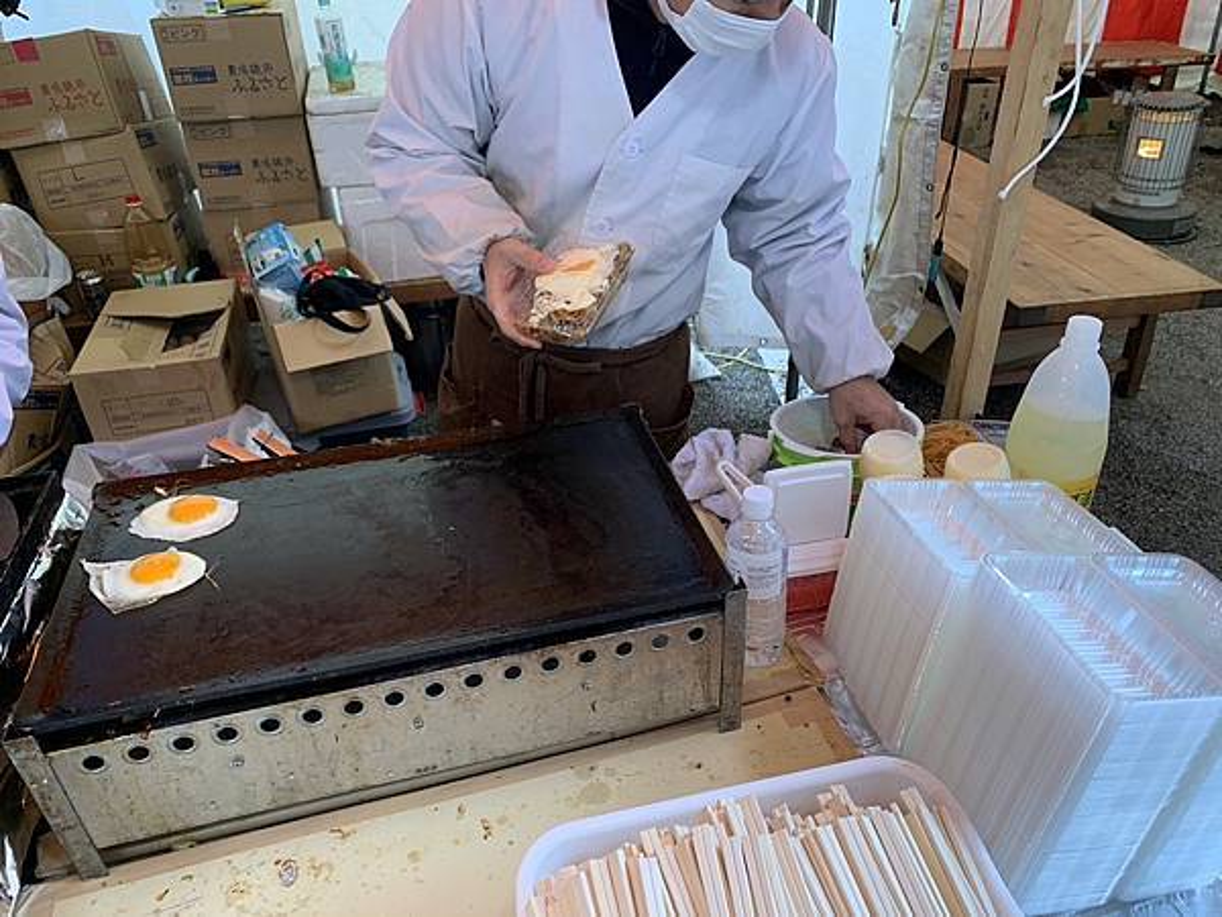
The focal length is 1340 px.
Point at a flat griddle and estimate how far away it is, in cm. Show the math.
Location: (375, 571)
Edges: (39, 657), (681, 498)
Size in the image = sqrt((681 - 39)^2 + (657 - 498)^2) = 661 px
Real size: about 63.1 cm
Depth = focal length * real size / size in the image = 1340 * 63.1 / 661 = 127.9 cm
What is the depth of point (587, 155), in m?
1.682
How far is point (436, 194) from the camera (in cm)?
166.7
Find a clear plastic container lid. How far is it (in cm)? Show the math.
Location: (1104, 628)
Edges: (990, 557), (1212, 695)
Size in the image = sqrt((1212 - 990)^2 + (695 - 557)^2) = 261 px
Real size: about 21.3 cm
Depth = focal length * real size / size in the image = 1340 * 21.3 / 261 = 109.4 cm
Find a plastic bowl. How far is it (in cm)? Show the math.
Location: (817, 433)
Edges: (772, 435), (923, 428)
Size in the image = sqrt((923 - 772)^2 + (435 - 428)^2) = 151 px
Real size: about 19.2 cm
Depth = focal length * real size / size in the image = 1340 * 19.2 / 151 = 170.4 cm
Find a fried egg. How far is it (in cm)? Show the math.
Location: (143, 579)
Edges: (90, 589), (206, 567)
Size in the image = sqrt((206 - 90)^2 + (589 - 567)^2) = 118 px
Real size: about 11.2 cm
Depth = focal length * real size / size in the image = 1340 * 11.2 / 118 = 127.2 cm
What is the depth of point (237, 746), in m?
1.173
